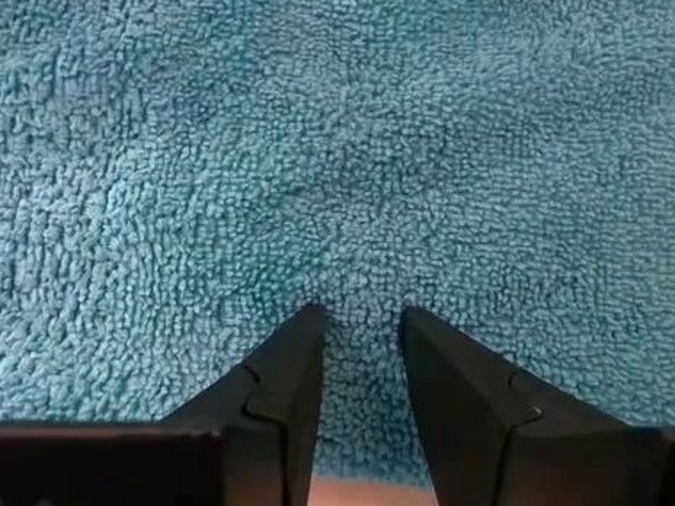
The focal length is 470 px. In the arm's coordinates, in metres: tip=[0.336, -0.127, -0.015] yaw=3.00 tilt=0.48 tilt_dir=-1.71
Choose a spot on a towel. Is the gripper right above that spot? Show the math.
Towel: pixel (170, 159)
Going straight down, the gripper lands at: (371, 330)
Offset right in the image ≈ -0.048 m
Offset up in the image ≈ 0.041 m
Image right, in the arm's axes = (cos(yaw), sin(yaw)) = (cos(3.00), sin(3.00)) = (-0.990, 0.141)
Image up, in the arm's axes = (-sin(yaw), cos(yaw)) = (-0.141, -0.990)
Move = offset right × image right + offset up × image up = -0.048 × (-0.990, 0.141) + 0.041 × (-0.141, -0.990) = (0.042, -0.047) m
New position = tip + move = (0.336, -0.127) + (0.042, -0.047) = (0.378, -0.174) m
Length of the move = √(0.042² + (-0.047)²) = 0.063 m
Lined up (within 0.02 m)? 0.063 ≥ 0.02, so no
